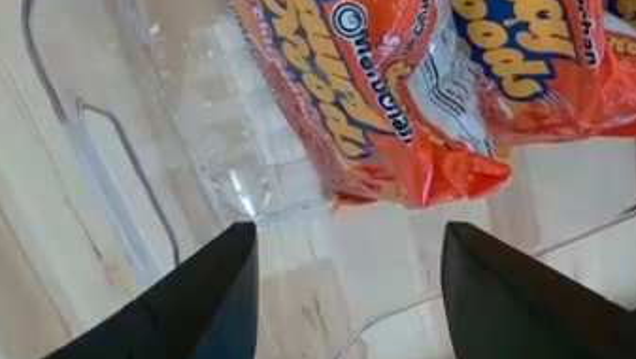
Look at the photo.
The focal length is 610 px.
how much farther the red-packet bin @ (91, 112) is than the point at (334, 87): 3 inches
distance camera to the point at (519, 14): 8 inches
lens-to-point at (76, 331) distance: 12 inches
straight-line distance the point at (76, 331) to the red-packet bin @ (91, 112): 5 inches
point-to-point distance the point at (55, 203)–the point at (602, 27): 9 inches
